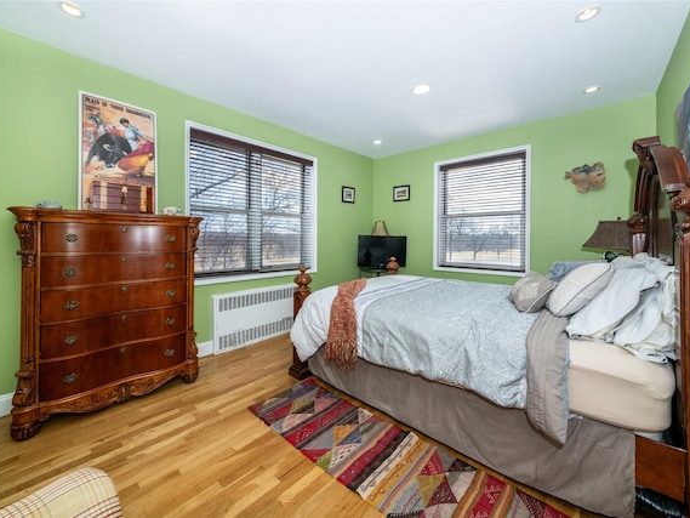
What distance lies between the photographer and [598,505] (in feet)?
3.98

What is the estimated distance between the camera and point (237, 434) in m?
1.81

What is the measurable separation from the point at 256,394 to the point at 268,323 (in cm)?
125

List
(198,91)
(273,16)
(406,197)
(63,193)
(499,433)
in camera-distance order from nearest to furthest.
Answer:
(499,433) < (273,16) < (63,193) < (198,91) < (406,197)

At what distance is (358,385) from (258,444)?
735 mm

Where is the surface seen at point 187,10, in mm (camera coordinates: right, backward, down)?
(-964, -1799, -1527)

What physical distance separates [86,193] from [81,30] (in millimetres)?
1090

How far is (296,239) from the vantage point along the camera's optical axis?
389 centimetres

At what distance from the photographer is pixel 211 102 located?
2.97 metres

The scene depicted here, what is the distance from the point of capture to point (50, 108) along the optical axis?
2.14 meters

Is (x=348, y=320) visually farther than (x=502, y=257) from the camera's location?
No

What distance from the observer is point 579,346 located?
128 centimetres

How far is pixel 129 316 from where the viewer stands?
6.96 feet

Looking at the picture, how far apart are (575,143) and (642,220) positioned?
117cm

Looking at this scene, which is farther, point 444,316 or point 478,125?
point 478,125

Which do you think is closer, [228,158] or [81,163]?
[81,163]

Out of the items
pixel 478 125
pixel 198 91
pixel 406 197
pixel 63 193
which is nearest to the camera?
pixel 63 193

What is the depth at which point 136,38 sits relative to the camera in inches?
80.9

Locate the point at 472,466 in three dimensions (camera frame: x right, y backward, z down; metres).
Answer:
(0.69, -1.54, 1.12)

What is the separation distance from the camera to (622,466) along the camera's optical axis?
117 cm

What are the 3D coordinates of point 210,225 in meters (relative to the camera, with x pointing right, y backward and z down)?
(-1.39, -3.04, -0.35)

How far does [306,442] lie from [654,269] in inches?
80.2

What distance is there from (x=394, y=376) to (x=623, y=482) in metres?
1.11
